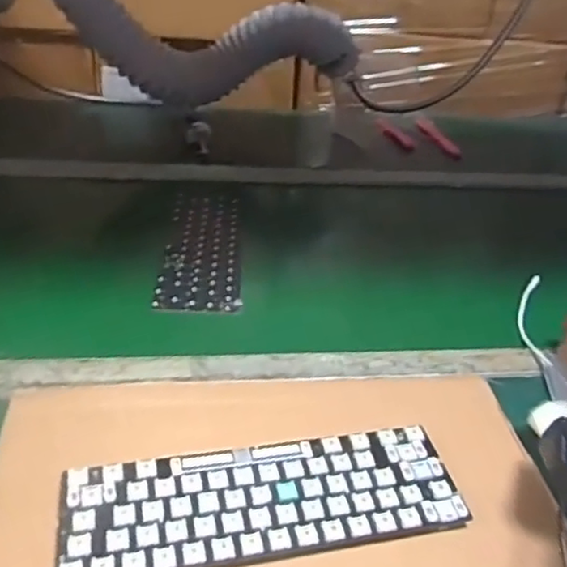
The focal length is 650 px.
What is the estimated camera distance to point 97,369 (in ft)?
1.952

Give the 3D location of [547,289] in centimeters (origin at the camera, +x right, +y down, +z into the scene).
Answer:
(43.4, 1.0, 105.9)

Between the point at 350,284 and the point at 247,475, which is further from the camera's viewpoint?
the point at 350,284

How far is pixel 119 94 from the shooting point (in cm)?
119.3

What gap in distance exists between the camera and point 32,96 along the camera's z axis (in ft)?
3.928

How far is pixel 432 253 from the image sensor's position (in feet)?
3.760

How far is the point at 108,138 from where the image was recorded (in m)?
1.269

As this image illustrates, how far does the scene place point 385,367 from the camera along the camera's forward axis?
2.060 feet

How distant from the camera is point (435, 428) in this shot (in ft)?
1.770

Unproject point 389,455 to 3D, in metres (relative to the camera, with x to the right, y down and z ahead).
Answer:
(0.083, 0.135, 0.512)

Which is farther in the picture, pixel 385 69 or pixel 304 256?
pixel 304 256

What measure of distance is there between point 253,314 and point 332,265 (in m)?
0.190

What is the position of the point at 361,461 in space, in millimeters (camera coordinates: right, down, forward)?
(61, 138, 505)

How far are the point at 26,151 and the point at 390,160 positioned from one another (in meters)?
0.687

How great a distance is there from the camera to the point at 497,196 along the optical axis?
104.1 centimetres

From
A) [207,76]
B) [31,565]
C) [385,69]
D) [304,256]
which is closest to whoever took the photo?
[31,565]

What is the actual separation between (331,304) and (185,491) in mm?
821

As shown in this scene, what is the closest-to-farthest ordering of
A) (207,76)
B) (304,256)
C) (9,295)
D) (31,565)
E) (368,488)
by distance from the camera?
(31,565)
(368,488)
(9,295)
(207,76)
(304,256)

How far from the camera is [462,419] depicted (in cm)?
56.5

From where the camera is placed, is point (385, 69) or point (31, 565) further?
point (385, 69)

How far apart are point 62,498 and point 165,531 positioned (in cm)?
7.7

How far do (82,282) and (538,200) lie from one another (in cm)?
69.3

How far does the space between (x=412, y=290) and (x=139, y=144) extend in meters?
0.592
